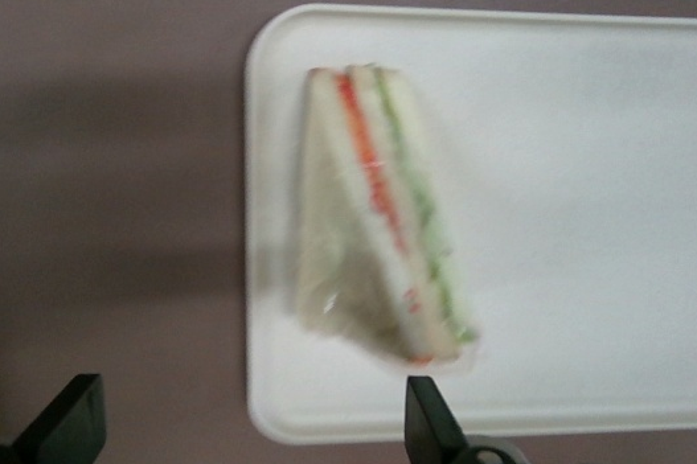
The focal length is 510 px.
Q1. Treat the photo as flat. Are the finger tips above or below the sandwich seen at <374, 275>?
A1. below

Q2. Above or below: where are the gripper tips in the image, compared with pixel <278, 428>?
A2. above

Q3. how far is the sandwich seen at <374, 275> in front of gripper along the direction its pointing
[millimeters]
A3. ~135 mm

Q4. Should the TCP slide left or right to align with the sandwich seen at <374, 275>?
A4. right

